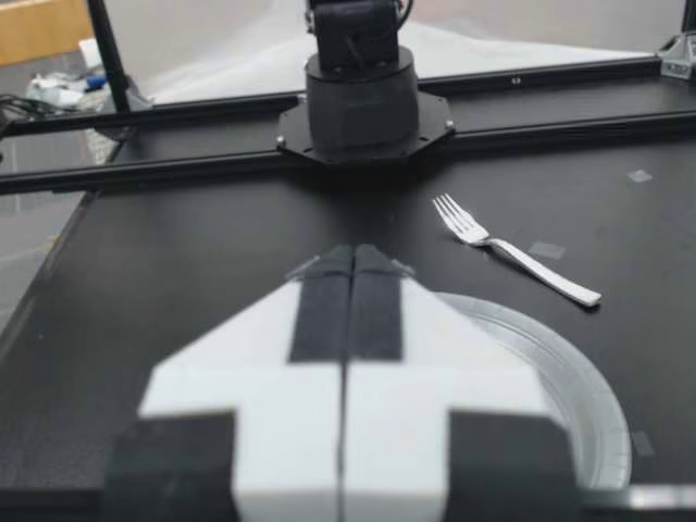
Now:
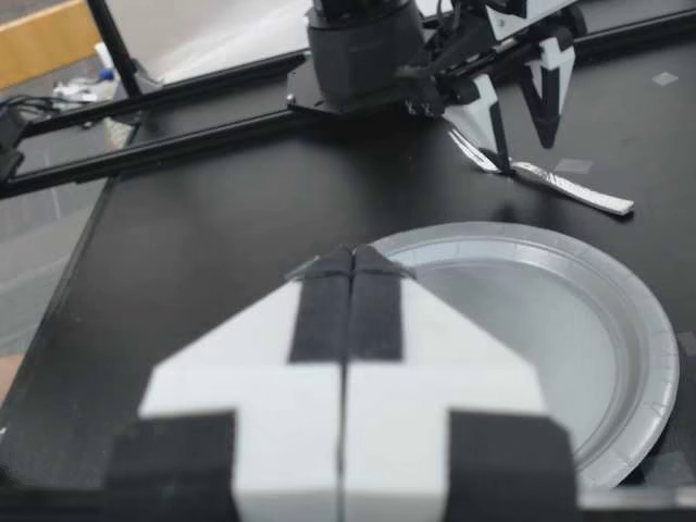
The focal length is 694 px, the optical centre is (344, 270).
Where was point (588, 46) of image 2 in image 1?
[571, 133]
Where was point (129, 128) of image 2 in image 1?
[113, 143]
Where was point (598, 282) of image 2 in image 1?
[562, 371]
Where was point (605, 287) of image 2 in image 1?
[567, 377]
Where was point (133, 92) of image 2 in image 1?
[122, 108]
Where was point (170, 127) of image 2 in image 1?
[156, 149]
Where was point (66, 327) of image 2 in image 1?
[28, 343]
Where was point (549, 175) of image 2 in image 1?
[524, 256]
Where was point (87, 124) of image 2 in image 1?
[69, 131]
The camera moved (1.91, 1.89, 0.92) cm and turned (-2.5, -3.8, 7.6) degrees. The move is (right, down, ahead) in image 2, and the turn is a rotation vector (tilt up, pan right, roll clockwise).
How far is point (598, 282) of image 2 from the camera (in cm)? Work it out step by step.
Same point in image 1: (562, 371)
Lens distortion: small
With the camera's turn undone = (562, 371) rotated by (2.5, 3.8, -7.6) degrees = (622, 309)
Disparity in y = 309 − 282 = 27 px
Pixels from centre = 309 − 270 = 39 px
Depth = (focal length × move down − pixels from centre × move ahead) / disparity = (694 × 1.89 − 39 × 0.92) / 27 = (1311.66 − 35.88) / 27 = 1275.78 / 27 = 47.3 cm
